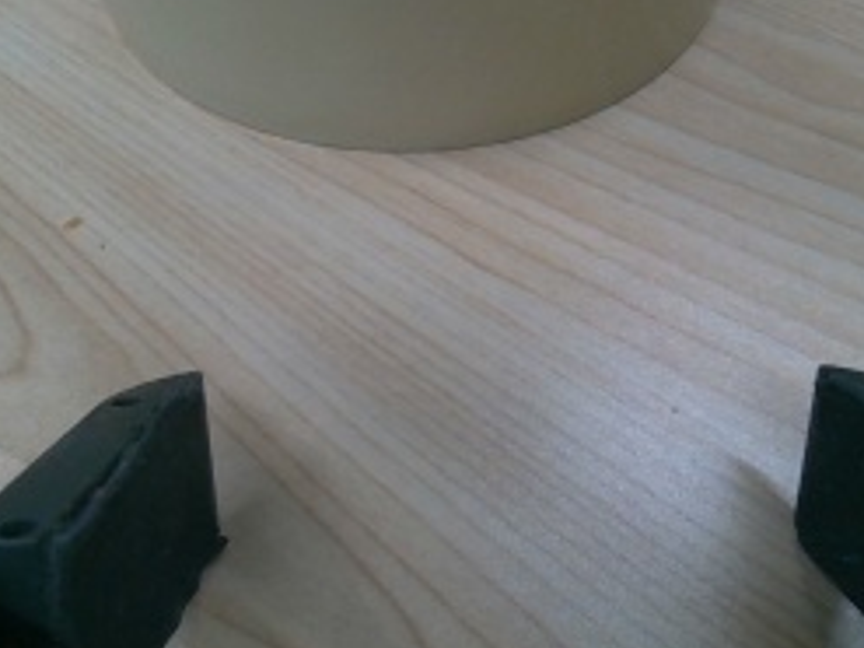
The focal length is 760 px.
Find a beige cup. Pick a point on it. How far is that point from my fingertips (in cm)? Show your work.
Where the fingertips would meet: at (503, 401), depth ≈ 11.2 cm
Beige cup: at (404, 29), depth ≈ 11.4 cm
Forward = object depth - fingertip depth = 11.4 - 11.2 = 0.2 cm
Right of the fingertips ≈ -1.5 cm
Down from the fingertips ≈ -5.5 cm
Total distance = √(forward² + right² + down²) = √(0.2² + (-1.5)² + (-5.5)²) = 5.7 cm
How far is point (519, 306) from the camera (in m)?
0.119
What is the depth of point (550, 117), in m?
0.135
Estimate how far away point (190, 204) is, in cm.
12.9
